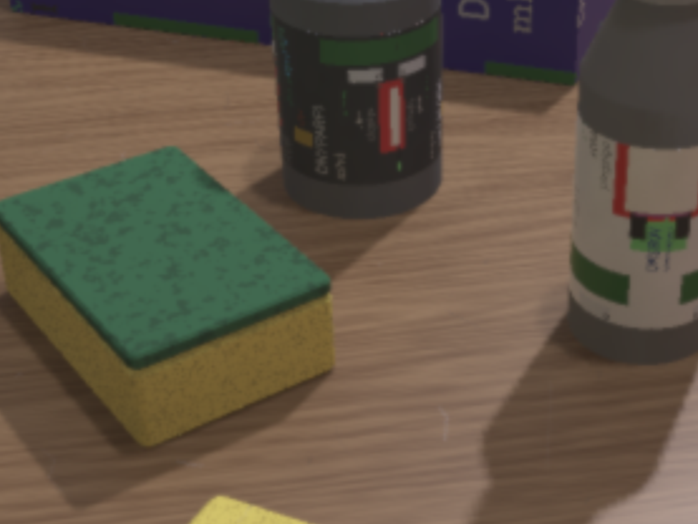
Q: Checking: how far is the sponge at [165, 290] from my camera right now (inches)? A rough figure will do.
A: Close to 19 in.
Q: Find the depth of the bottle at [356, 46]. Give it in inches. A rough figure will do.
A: That's 21 in.
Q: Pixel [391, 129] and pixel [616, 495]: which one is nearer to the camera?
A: That would be pixel [616, 495].
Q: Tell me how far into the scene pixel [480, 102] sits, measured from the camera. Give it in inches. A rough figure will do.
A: Roughly 26 in from the viewpoint.
